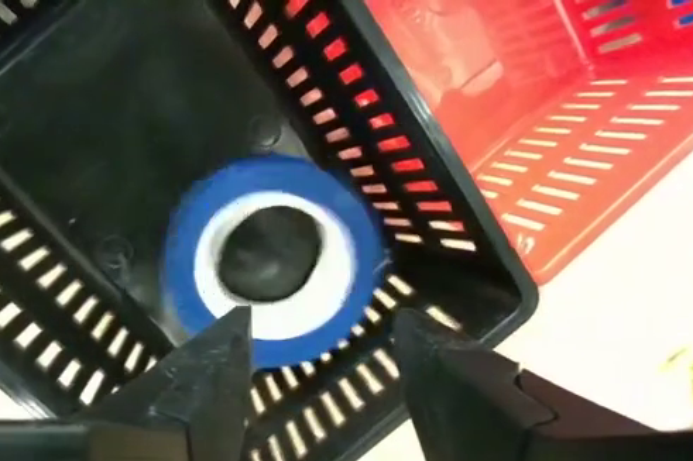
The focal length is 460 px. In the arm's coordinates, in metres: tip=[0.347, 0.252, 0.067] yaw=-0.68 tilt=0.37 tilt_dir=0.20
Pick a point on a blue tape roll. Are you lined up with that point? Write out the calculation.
Blue tape roll: at (270, 261)
Spot straight below the gripper: (292, 312)
Offset right in the image ≈ -0.005 m
Offset up in the image ≈ 0.015 m
Image right, in the arm's axes = (cos(yaw), sin(yaw)) = (cos(-0.68), sin(-0.68)) = (0.778, -0.629)
Image up, in the arm's axes = (-sin(yaw), cos(yaw)) = (0.629, 0.778)
Move = offset right × image right + offset up × image up = -0.005 × (0.778, -0.629) + 0.015 × (0.629, 0.778) = (0.006, 0.015) m
Goal = tip + move = (0.347, 0.252) + (0.006, 0.015) = (0.353, 0.267) m
Distance to move = √(0.006² + 0.015²) = 0.016 m
Lined up (within 0.02 m)? 0.016 < 0.02, so yes
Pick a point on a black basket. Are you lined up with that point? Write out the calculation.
Black basket: at (44, 169)
Spot straight below the gripper: (292, 312)
Offset right in the image ≈ -0.074 m
Offset up in the image ≈ 0.044 m
Image right, in the arm's axes = (cos(yaw), sin(yaw)) = (cos(-0.68), sin(-0.68)) = (0.778, -0.629)
Image up, in the arm's axes = (-sin(yaw), cos(yaw)) = (0.629, 0.778)
Move = offset right × image right + offset up × image up = -0.074 × (0.778, -0.629) + 0.044 × (0.629, 0.778) = (-0.030, 0.081) m
Goal = tip + move = (0.347, 0.252) + (-0.030, 0.081) = (0.317, 0.333) m
Distance to move = √((-0.030)² + 0.081²) = 0.086 m
Lined up (within 0.02 m)? 0.086 ≥ 0.02, so no
